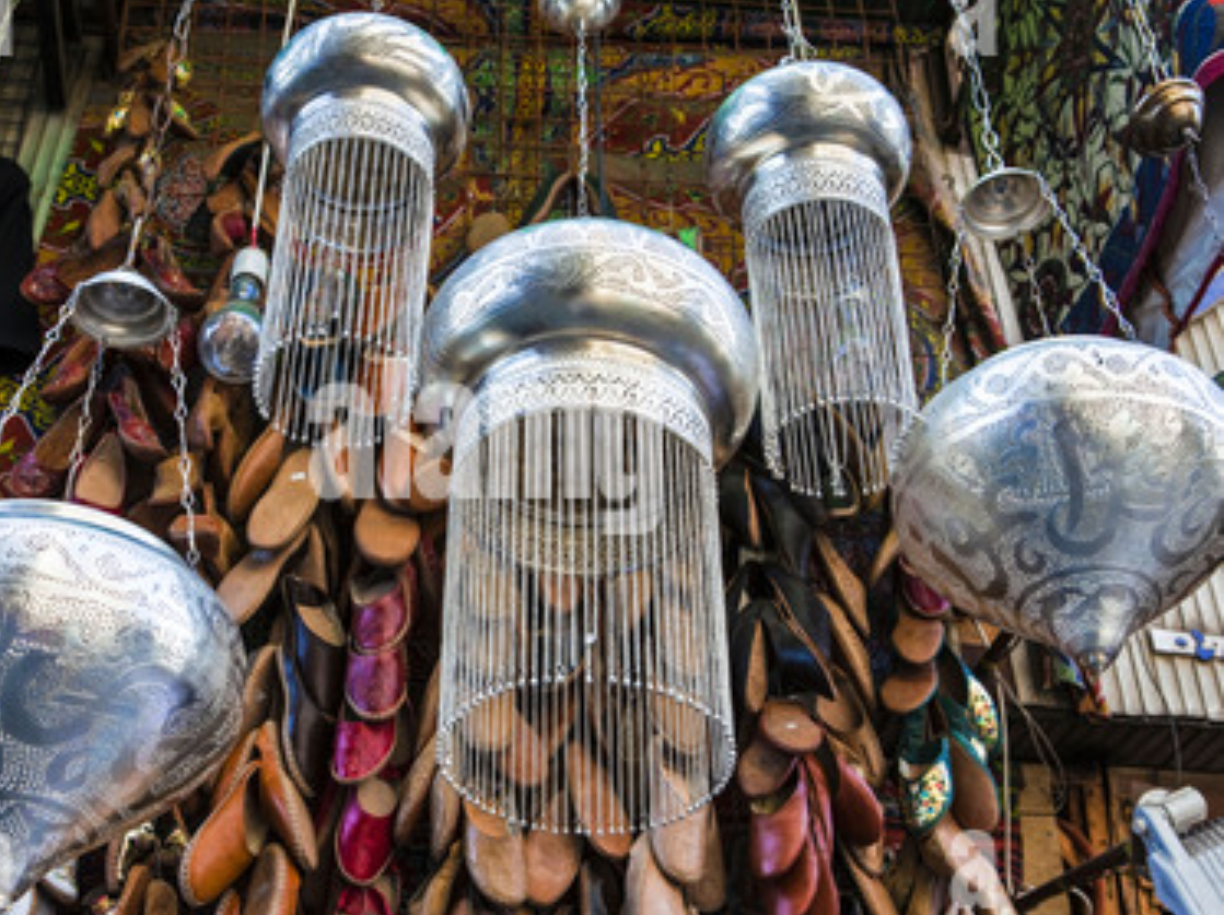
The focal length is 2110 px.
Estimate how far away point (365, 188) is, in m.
1.96
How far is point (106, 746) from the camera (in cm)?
160.5
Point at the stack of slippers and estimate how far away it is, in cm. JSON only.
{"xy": [808, 824], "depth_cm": 217.5}
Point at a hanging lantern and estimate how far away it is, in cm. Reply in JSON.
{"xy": [585, 526], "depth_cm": 172.6}
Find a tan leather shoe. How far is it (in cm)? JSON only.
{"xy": [224, 844], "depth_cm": 211.9}
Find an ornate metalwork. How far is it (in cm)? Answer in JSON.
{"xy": [31, 683], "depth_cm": 158.2}
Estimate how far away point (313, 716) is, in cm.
225.7
